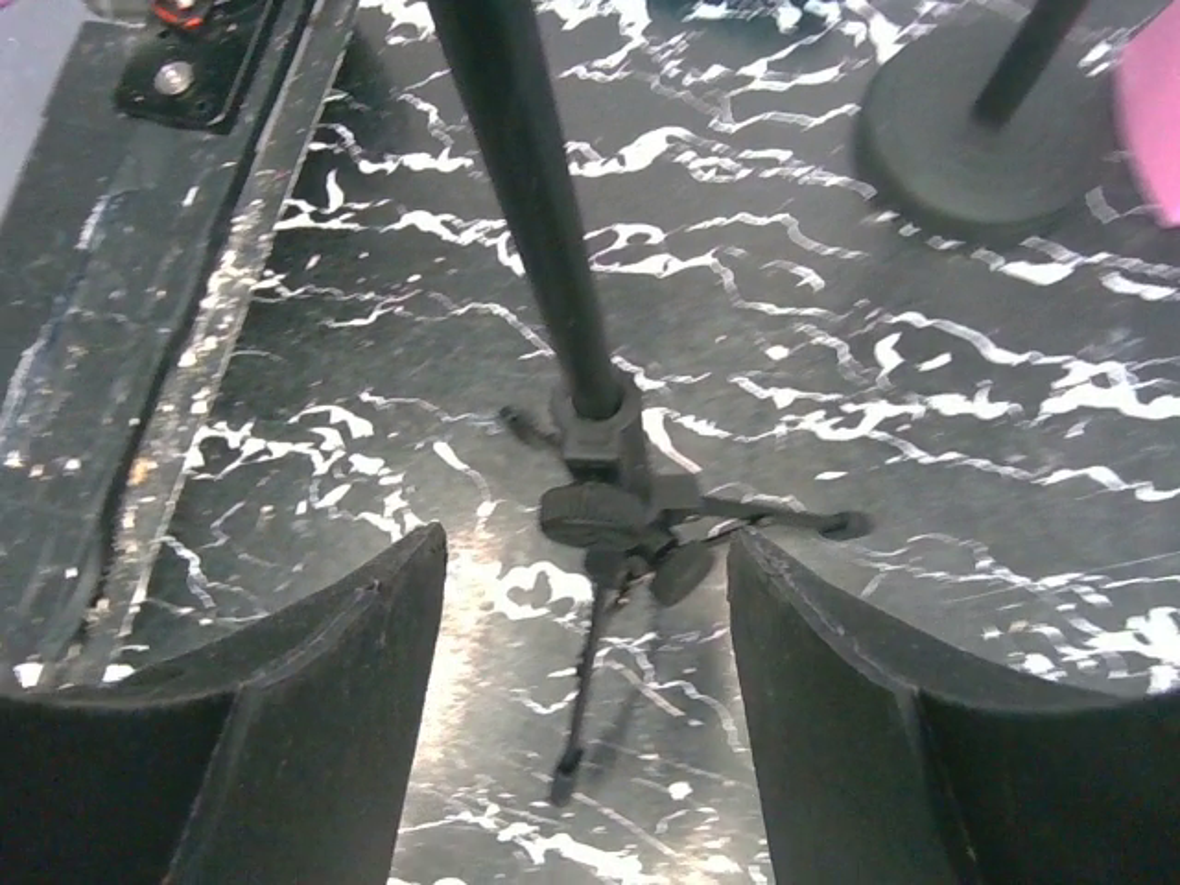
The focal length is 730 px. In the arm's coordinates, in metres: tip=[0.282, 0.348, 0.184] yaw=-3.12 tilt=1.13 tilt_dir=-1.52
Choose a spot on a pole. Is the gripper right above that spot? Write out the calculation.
Pole: at (489, 37)
Going straight down, the gripper lands at: (616, 597)
Offset right in the image ≈ -0.001 m
Offset up in the image ≈ 0.037 m
Image right, in the arm's axes = (cos(yaw), sin(yaw)) = (cos(-3.12), sin(-3.12)) = (-1.000, -0.022)
Image up, in the arm's axes = (-sin(yaw), cos(yaw)) = (0.022, -1.000)
Move = offset right · image right + offset up · image up = -0.001 · (-1.000, -0.022) + 0.037 · (0.022, -1.000) = (0.002, -0.037) m
New position = tip + move = (0.282, 0.348) + (0.002, -0.037) = (0.284, 0.311) m
Distance to move = √(0.002² + (-0.037)²) = 0.037 m
Lined up (within 0.02 m)? 0.037 ≥ 0.02, so no
